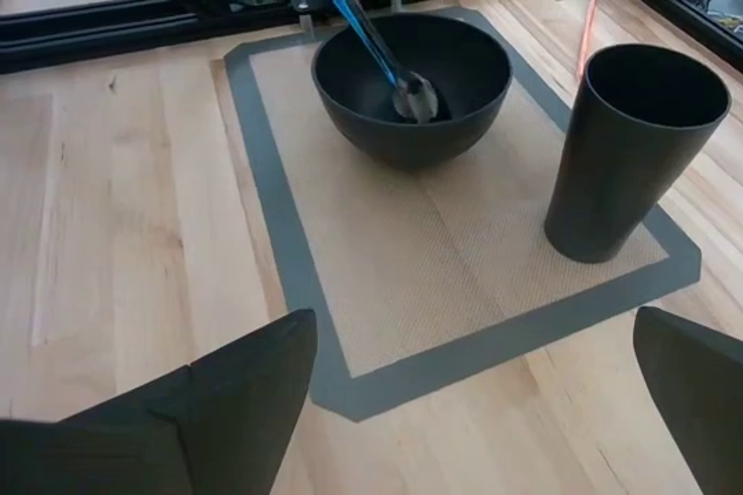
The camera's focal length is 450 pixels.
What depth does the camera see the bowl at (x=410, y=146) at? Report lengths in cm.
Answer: 30.9 centimeters
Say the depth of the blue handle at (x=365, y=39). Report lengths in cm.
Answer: 35.8 centimeters
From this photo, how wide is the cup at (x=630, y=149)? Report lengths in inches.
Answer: 2.8 inches
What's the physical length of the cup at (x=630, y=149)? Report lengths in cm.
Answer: 14.1 centimeters
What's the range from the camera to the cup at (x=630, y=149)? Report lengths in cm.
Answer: 23.1 centimeters
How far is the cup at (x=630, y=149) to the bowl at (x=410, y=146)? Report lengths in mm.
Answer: 143 millimeters
